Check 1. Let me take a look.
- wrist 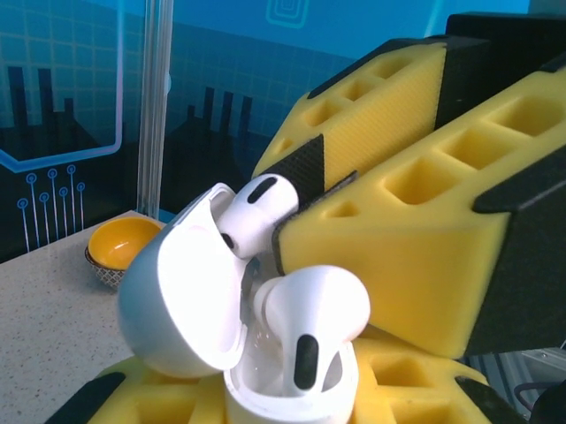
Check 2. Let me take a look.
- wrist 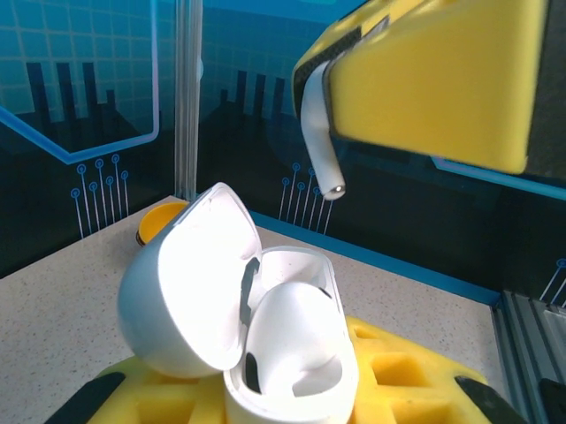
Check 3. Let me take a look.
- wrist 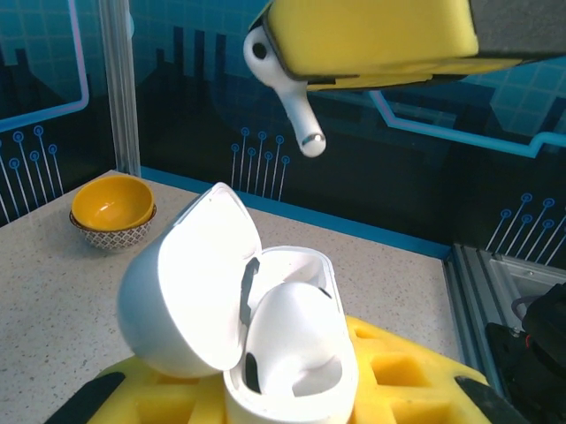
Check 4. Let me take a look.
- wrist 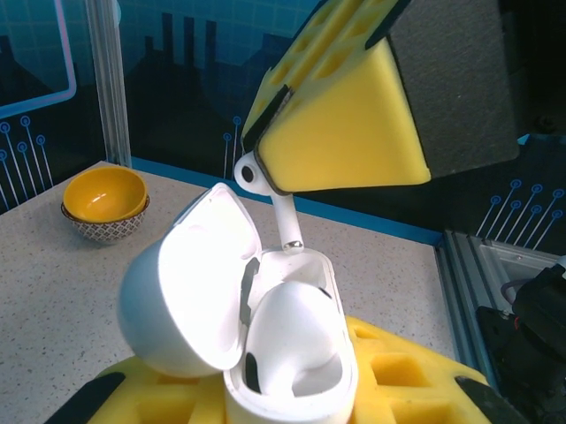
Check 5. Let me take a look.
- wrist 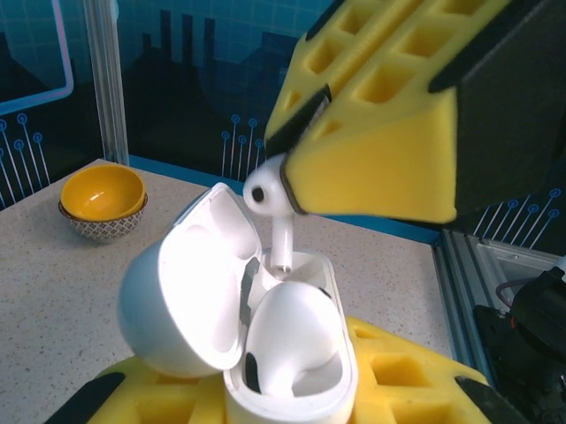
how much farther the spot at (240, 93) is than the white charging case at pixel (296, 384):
60.5 cm
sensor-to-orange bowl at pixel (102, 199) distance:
53.1 cm
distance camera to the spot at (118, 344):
38.3 cm
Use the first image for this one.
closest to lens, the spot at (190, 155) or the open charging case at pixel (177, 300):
The open charging case at pixel (177, 300)
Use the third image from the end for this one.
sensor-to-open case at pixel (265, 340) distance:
5.4 cm
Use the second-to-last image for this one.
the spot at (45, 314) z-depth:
40.4 cm
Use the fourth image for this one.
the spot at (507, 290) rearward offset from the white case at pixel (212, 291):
42.9 cm
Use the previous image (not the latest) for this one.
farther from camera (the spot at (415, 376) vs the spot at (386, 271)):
The spot at (386, 271)
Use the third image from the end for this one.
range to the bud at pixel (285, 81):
7.9 cm
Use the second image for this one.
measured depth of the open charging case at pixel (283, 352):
5.3 cm
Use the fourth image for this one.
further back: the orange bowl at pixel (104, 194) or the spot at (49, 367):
The orange bowl at pixel (104, 194)
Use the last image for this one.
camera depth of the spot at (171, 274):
4.6 cm
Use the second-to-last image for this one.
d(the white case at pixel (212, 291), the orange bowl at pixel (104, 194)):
55.0 cm
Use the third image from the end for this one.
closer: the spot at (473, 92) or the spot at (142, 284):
The spot at (142, 284)
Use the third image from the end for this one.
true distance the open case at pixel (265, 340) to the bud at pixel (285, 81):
5.6 cm
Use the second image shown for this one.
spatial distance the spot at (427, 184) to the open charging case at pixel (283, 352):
65.3 cm
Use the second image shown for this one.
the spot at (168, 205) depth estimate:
58.1 cm
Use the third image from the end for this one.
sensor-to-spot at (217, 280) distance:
6.0 cm
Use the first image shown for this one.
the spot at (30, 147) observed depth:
53.8 cm
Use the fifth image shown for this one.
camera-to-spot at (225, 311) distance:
5.5 cm
